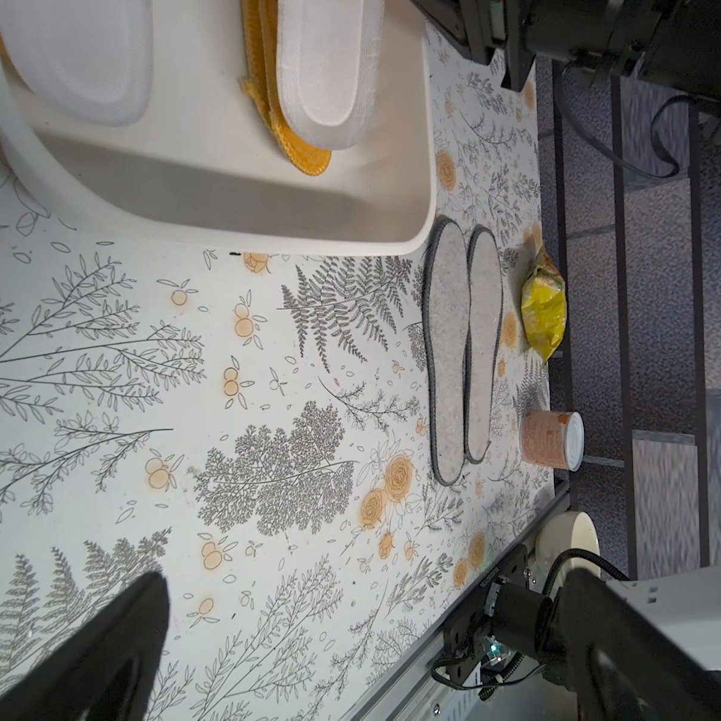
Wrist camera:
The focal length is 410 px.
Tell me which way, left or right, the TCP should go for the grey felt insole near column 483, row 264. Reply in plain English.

The answer is right.

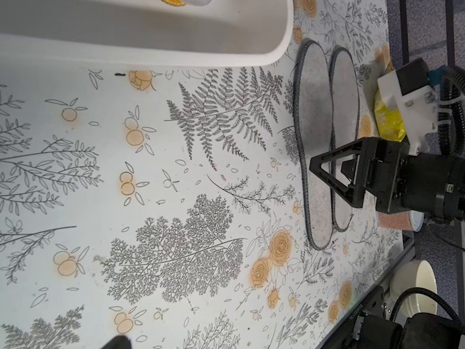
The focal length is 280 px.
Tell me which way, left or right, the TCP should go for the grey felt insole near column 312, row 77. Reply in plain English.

The answer is right.

